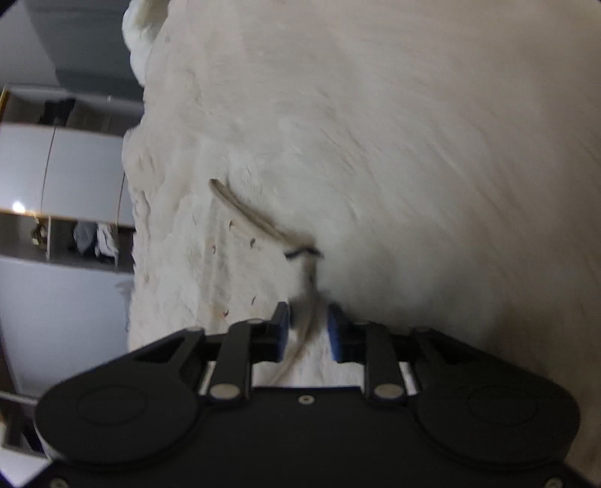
the surface at x=376, y=372 camera range: 64 mm
depth to the surface at x=412, y=448: 39 mm
the surface at x=376, y=372–the surface at x=139, y=176 distance: 905 mm
depth at the surface at x=147, y=299: 741 mm
